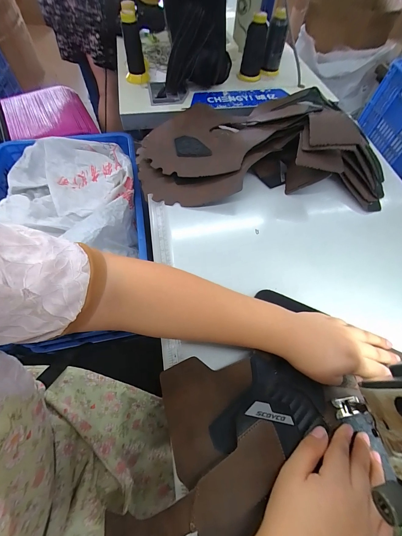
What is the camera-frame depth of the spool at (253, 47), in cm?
58.3
